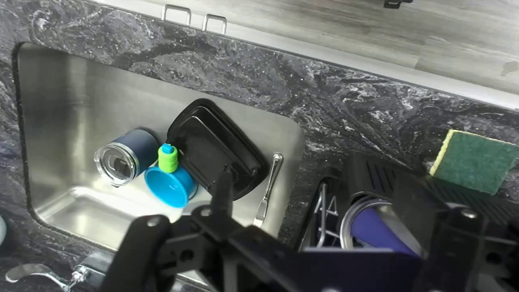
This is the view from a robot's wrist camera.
Query: What width must the gripper clear to close on the flusk, in cm? Number only.
Result: 8.3
Query: What's the range from the camera to the sink, in cm? Number only.
Result: 64.0
Query: What's the spatial distance between the sink at (49, 122) and the black tray at (204, 139), in cm? Number only.
Result: 35.6
Query: Please tell me the depth of the black tray as seen from the camera. Measure in cm. Number only.
Result: 57.1
